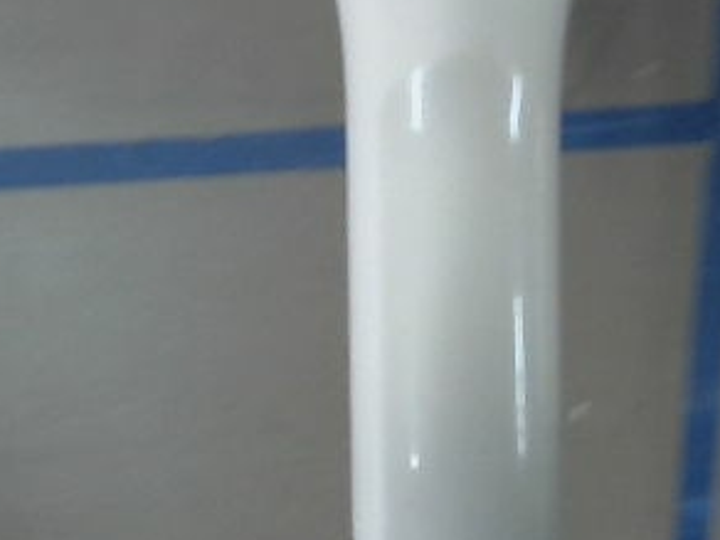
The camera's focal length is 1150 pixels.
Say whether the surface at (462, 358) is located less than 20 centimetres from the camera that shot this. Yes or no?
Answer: yes
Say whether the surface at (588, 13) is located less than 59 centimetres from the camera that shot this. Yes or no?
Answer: yes
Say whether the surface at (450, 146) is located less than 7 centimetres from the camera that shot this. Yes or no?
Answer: no
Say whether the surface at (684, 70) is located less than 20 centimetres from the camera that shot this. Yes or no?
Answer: no
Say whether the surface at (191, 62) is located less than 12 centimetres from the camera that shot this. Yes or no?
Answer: no
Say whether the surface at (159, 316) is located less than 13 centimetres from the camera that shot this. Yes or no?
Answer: no
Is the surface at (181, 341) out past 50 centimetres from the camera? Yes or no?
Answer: no
